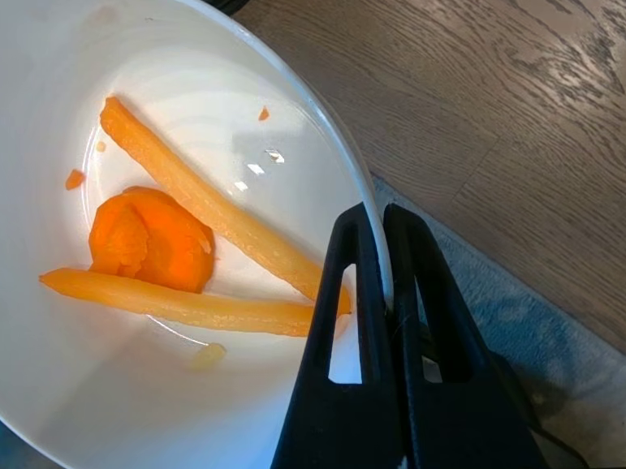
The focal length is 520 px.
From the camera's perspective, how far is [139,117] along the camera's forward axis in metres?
0.144

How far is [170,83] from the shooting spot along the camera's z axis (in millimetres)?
138

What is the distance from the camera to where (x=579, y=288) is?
700mm

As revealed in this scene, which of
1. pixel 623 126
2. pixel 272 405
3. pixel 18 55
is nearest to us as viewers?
pixel 18 55

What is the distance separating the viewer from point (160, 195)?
0.149 meters

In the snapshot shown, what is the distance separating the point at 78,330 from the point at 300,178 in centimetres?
8.0

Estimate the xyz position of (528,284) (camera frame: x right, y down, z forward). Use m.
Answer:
(0.304, 0.070, 0.720)

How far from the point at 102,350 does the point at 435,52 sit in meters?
0.643

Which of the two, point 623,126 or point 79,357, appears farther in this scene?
point 623,126

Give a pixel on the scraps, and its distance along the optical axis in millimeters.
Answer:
(148, 241), 150 millimeters

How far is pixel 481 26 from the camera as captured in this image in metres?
0.666

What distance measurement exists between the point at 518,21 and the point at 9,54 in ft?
2.189

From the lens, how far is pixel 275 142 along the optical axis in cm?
13.7

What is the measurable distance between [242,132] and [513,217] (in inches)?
25.17

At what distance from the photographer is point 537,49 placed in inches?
25.64

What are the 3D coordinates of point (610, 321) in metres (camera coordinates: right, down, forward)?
(0.411, 0.120, 0.696)

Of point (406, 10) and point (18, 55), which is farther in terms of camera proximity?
point (406, 10)

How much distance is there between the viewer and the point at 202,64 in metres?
0.133
